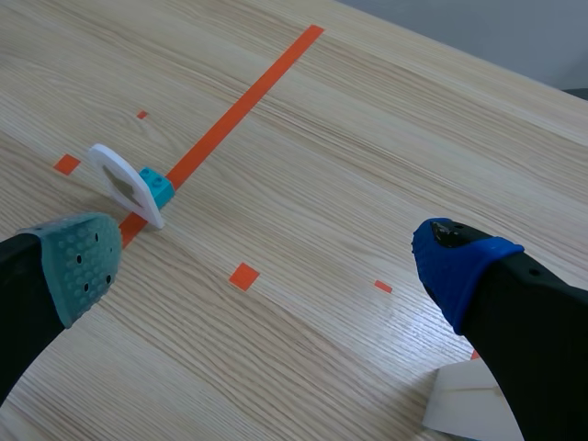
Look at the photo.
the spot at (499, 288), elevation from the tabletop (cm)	22.3
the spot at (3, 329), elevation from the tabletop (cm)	22.2
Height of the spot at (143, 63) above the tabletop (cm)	0.0
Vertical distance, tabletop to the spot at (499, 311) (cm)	22.0
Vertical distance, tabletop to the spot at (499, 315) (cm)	22.0
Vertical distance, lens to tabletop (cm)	30.1
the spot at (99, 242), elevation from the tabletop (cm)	20.7
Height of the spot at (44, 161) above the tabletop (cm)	0.0
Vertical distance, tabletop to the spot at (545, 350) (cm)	23.0
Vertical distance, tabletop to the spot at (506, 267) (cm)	22.7
